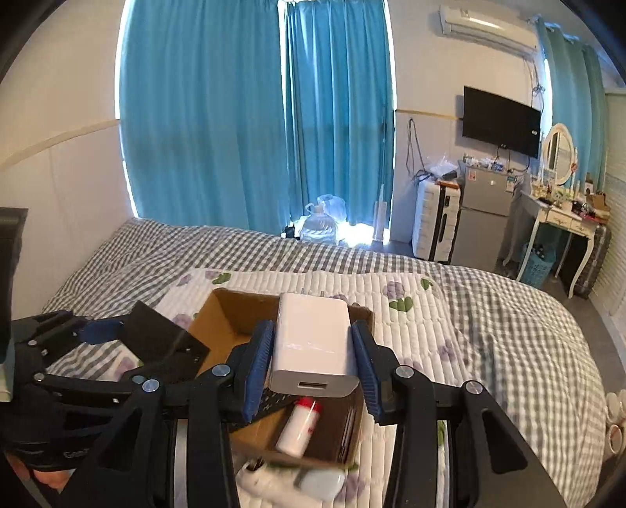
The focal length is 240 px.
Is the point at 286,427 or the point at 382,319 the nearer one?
the point at 286,427

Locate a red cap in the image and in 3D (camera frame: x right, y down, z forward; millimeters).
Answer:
(309,404), at (-4, 176, 262)

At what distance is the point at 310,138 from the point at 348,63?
79.3 centimetres

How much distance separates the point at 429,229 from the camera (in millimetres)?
1536

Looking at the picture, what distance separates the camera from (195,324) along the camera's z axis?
0.272 meters

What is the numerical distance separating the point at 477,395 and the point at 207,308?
0.310m

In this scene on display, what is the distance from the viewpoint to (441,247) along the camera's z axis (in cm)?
155.6

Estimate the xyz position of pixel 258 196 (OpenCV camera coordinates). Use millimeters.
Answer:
(-398, -492, 1722)

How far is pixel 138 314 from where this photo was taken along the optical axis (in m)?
0.139

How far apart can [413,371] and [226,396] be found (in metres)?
0.064

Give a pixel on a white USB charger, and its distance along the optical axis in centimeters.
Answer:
(313, 332), 10.8 centimeters

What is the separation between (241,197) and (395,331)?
1425 mm

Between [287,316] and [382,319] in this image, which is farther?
[382,319]

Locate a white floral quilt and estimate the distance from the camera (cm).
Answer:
[411,324], 36.5 cm

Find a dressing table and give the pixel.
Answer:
[563,219]

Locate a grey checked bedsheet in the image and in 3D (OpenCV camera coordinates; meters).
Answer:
(509, 313), at (0.370, 0.095, 0.334)

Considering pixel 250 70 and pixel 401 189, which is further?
pixel 401 189

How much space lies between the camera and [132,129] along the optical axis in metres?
0.716

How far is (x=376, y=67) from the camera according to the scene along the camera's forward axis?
4.786 feet

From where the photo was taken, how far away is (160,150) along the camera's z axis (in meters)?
0.916

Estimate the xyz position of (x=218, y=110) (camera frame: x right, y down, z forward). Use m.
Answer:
(-0.554, -0.900, 1.147)

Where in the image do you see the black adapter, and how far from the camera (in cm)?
(168, 336), 12.8 cm

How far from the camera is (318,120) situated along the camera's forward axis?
1.862m
